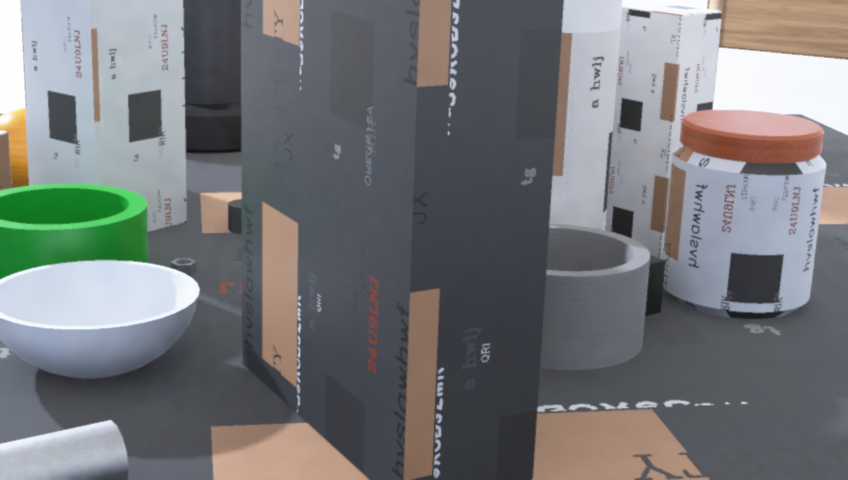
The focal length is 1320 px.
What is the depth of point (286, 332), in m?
0.581
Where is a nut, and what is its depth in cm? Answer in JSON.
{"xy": [185, 266], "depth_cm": 75.8}
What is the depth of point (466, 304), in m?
0.489
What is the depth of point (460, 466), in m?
0.509
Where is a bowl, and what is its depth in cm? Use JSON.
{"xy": [95, 305], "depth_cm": 66.4}
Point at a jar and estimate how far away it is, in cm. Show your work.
Pixel: (743, 213)
Edges: (734, 317), (753, 110)
Span in pixels = sqrt((753 - 734)^2 + (317 - 110)^2) = 208 px
True span: about 11.9 cm
Depth = focal length * true span / span in pixels = 1320 * 11.9 / 208 = 75.5 cm
